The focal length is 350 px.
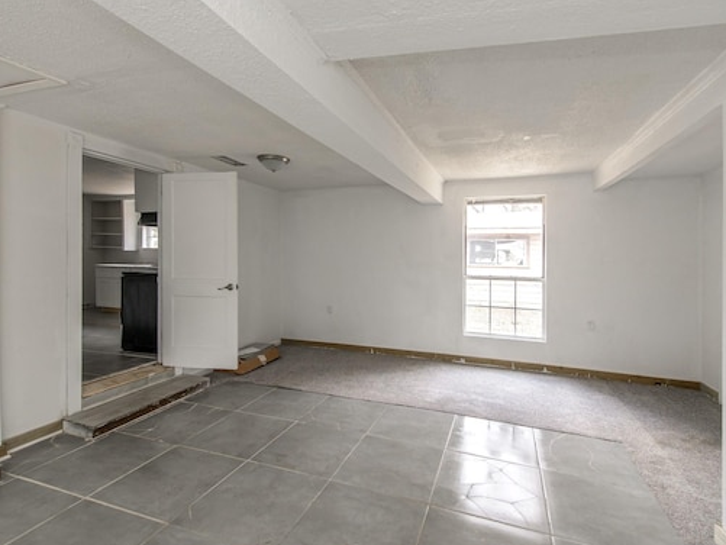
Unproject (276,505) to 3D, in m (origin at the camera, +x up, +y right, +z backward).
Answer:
(-1.30, -0.48, -1.93)

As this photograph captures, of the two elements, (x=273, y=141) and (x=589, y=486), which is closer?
(x=589, y=486)

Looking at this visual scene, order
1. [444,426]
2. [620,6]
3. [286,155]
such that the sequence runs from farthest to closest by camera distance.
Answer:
[286,155] → [444,426] → [620,6]

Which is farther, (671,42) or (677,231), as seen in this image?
(677,231)

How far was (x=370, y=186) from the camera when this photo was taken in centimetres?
511

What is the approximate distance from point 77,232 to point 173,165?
128 cm

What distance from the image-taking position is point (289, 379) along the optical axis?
400 cm

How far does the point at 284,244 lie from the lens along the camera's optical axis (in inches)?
223

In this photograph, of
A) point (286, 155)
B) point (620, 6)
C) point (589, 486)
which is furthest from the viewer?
point (286, 155)

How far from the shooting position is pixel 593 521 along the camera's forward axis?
1794 mm

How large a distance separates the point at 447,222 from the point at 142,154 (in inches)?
140

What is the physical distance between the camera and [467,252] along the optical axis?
185 inches

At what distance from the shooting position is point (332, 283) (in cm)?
539

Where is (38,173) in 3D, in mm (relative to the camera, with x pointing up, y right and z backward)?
(744, -2440, -2690)

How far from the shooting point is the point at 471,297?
471 centimetres

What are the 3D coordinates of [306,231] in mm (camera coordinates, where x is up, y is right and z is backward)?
(646, -882, -5521)

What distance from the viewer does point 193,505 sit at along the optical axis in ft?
6.35

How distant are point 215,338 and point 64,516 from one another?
6.54 feet

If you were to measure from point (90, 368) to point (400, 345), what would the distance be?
3721mm

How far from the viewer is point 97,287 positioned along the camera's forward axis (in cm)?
730

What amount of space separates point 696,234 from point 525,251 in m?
1.69

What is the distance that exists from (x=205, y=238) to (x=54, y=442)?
207 centimetres

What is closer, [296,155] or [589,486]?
[589,486]
